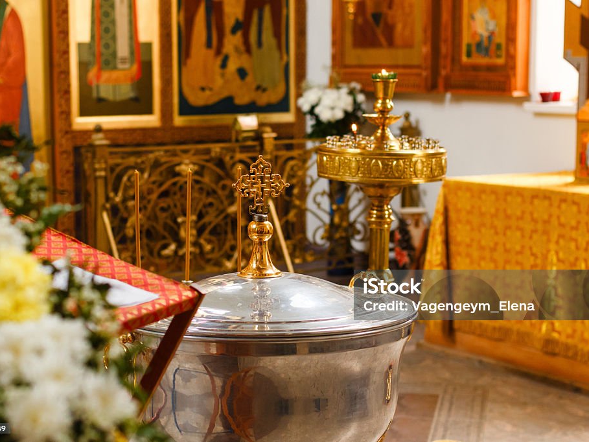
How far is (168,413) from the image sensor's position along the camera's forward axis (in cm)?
221

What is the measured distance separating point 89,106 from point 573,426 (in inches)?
153

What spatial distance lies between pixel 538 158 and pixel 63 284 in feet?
17.0

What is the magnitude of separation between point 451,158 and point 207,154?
5.57 ft

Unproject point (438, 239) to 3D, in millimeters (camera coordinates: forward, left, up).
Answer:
(5383, -779, -100)

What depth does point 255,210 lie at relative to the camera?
2460mm

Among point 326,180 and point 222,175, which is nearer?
point 222,175

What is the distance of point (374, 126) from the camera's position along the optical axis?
304 inches

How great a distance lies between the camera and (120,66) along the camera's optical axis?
268 inches

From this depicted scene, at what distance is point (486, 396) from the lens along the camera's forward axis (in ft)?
15.6

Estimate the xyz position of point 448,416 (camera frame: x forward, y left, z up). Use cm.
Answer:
(444, -68, -87)

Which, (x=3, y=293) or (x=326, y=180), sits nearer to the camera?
(x=3, y=293)

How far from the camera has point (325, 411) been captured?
6.89 feet

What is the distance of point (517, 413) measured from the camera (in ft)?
14.7

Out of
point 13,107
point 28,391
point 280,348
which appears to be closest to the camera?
point 28,391

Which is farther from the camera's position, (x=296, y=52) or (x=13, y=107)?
(x=296, y=52)

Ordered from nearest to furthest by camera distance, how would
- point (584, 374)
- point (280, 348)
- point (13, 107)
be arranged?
point (280, 348) → point (584, 374) → point (13, 107)

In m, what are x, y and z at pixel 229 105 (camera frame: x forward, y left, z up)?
(7.36, 0.48, 0.85)

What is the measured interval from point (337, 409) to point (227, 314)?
12.8 inches

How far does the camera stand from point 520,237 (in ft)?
16.5

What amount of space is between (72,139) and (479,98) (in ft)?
8.98

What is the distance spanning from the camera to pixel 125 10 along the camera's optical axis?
6.77 metres

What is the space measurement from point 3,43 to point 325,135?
2.27 metres
